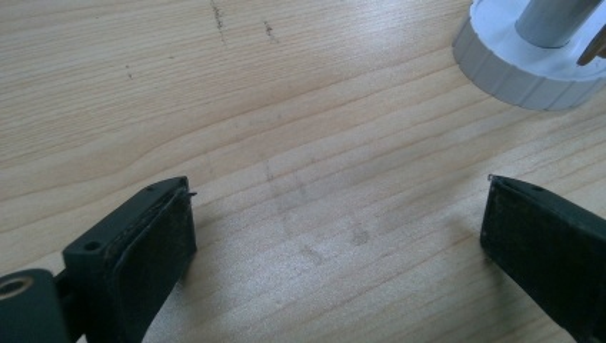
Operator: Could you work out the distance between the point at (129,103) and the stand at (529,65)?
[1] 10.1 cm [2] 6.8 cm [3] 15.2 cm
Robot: [3] 15.2 cm
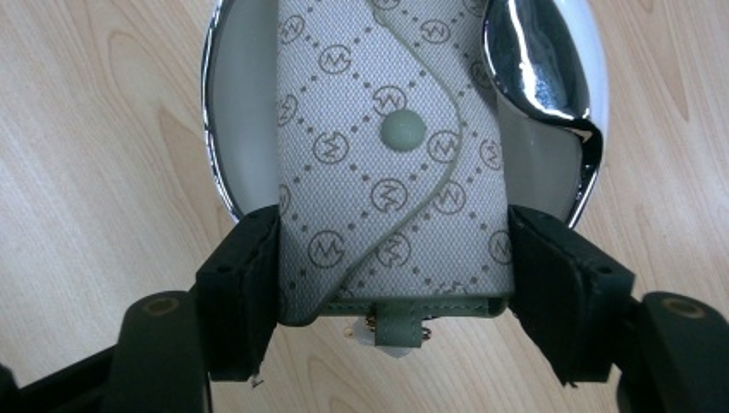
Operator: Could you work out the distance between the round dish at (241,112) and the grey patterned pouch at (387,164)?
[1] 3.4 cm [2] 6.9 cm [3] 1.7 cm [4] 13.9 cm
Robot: [2] 6.9 cm
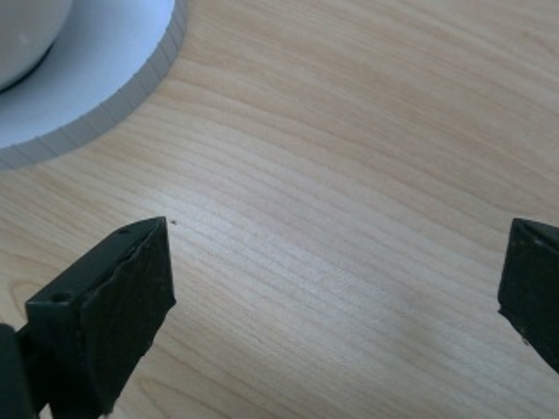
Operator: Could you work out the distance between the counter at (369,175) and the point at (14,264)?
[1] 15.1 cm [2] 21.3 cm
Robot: [1] 15.1 cm
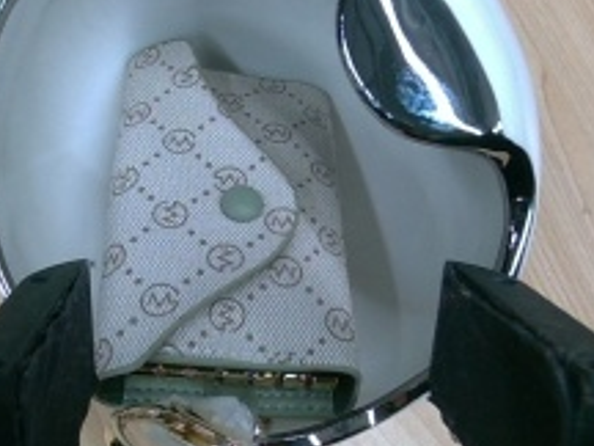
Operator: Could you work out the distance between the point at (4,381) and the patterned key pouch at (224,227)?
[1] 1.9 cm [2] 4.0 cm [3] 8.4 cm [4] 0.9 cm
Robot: [3] 8.4 cm
